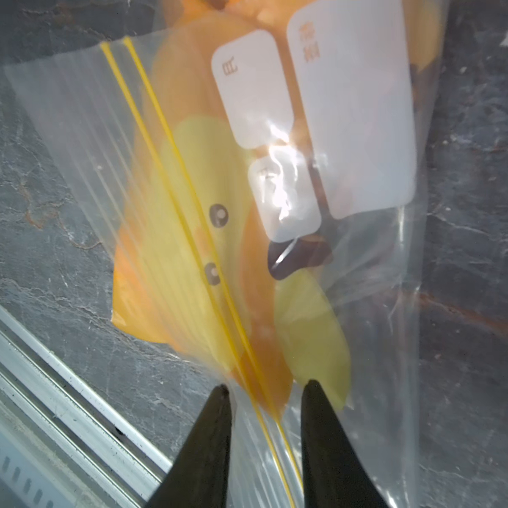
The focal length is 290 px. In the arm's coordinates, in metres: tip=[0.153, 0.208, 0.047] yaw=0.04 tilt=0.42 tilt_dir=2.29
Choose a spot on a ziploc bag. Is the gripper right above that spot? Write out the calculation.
Ziploc bag: at (233, 133)
Going straight down, the gripper lands at: (287, 348)
Gap right in the image ≈ -0.016 m
Gap up in the image ≈ 0.086 m
Image right, in the arm's axes = (cos(yaw), sin(yaw)) = (cos(0.04), sin(0.04)) = (0.999, 0.040)
Image up, in the arm's axes = (-sin(yaw), cos(yaw)) = (-0.040, 0.999)
Move = gap right · image right + gap up · image up = -0.016 · (0.999, 0.040) + 0.086 · (-0.040, 0.999) = (-0.019, 0.085) m
New position = tip + move = (0.153, 0.208) + (-0.019, 0.085) = (0.134, 0.293) m
Distance to move = √((-0.019)² + 0.085²) = 0.087 m
Lined up (within 0.02 m)? 0.087 ≥ 0.02, so no
